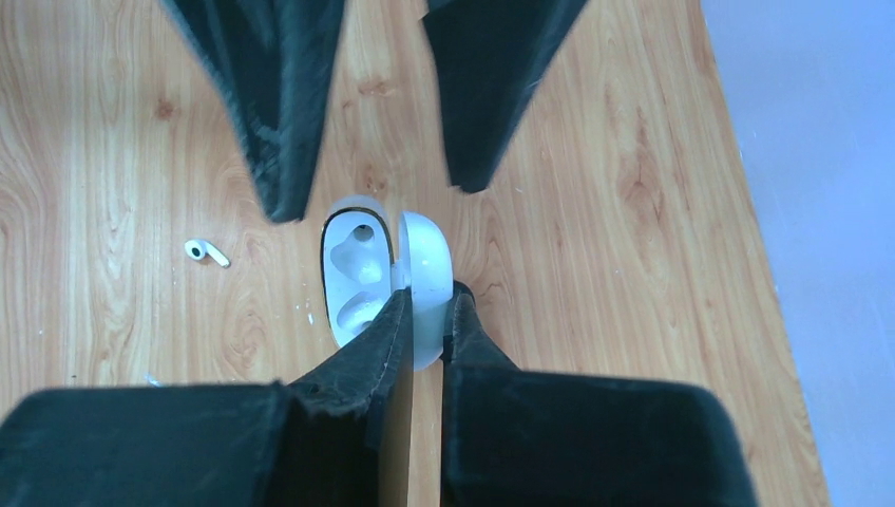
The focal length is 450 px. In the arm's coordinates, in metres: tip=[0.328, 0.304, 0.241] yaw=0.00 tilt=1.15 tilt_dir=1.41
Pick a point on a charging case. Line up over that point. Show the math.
Charging case: pixel (364, 274)
Where the gripper would land: (342, 339)
Gap right in the image ~ -0.020 m (measured parallel to the ground, though from here the point appears right of the landing spot)
Gap up in the image ~ 0.009 m
Image right, in the arm's axes = (cos(yaw), sin(yaw)) = (cos(0.00), sin(0.00)) = (1.000, 0.000)
Image up, in the arm's axes = (-sin(yaw), cos(yaw)) = (0.000, 1.000)
Move = gap right * image right + gap up * image up = -0.020 * (1.000, 0.000) + 0.009 * (0.000, 1.000) = (-0.020, 0.009) m
Goal = tip + move = (0.328, 0.304) + (-0.020, 0.009) = (0.308, 0.313) m
Length of the move = sqrt((-0.020)**2 + 0.009**2) = 0.022 m
Lined up already (within 0.02 m)? 0.022 >= 0.02, so no
